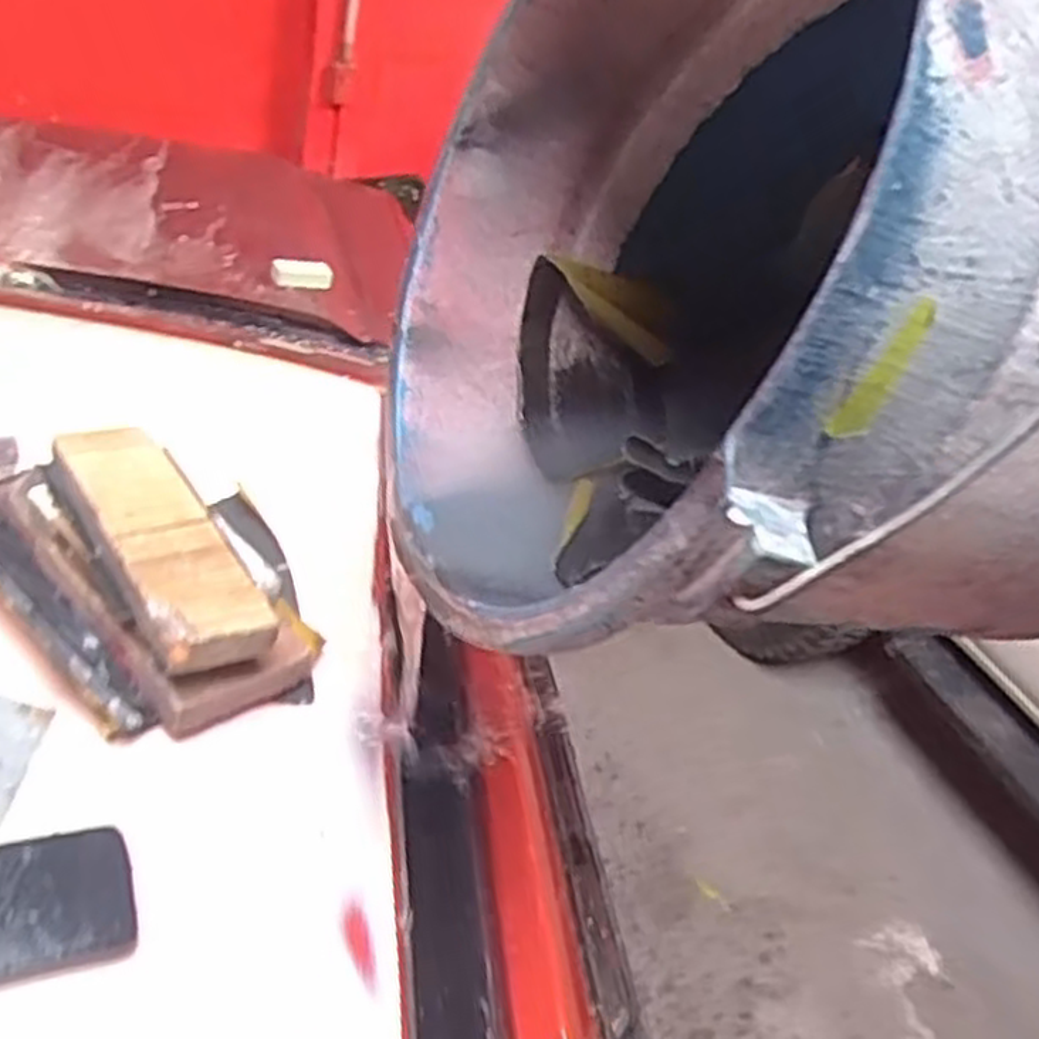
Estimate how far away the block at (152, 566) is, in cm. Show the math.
Opposite edges: (80, 432), (237, 664)
Real size ≈ 13.1 cm
Size in pixels = sqrt((237 - 80)^2 + (664 - 432)^2) = 280 px
Focal length ≈ 1020 px
Depth = focal length * real size / size in pixels = 1020 * 13.1 / 280 = 47.7 cm
